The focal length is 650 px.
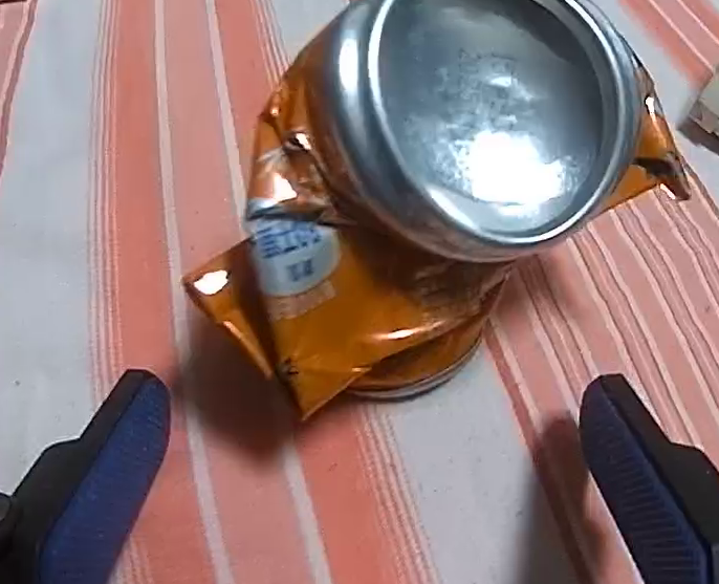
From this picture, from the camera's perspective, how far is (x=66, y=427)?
0.412ft

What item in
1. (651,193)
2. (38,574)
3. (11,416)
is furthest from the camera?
(651,193)

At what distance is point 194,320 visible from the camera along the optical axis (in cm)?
14.2

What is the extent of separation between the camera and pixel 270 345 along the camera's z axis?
0.319 ft

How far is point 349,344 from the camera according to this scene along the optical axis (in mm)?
99

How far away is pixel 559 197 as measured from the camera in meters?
0.09

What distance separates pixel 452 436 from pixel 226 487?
4.8 cm

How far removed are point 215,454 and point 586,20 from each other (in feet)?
0.35

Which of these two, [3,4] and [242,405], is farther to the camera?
[3,4]

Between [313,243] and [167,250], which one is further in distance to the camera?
[167,250]

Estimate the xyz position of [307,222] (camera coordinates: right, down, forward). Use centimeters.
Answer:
(-0.8, -1.0, 9.4)

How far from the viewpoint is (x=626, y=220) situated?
168 millimetres

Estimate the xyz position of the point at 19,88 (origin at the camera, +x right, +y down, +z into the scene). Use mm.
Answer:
(-107, -60, 173)

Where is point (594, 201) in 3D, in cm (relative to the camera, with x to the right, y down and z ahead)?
(3.7, -1.3, 9.5)

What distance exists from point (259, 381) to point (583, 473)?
0.07 m

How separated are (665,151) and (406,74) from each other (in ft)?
0.20

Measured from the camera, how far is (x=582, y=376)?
0.468 feet

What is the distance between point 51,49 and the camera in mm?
183

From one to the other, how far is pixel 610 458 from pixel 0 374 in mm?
127

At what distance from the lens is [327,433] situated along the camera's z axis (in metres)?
0.13

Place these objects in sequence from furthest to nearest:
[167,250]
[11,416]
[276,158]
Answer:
[167,250] → [11,416] → [276,158]

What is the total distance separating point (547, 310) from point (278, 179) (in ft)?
0.28

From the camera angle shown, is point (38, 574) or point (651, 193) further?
point (651, 193)
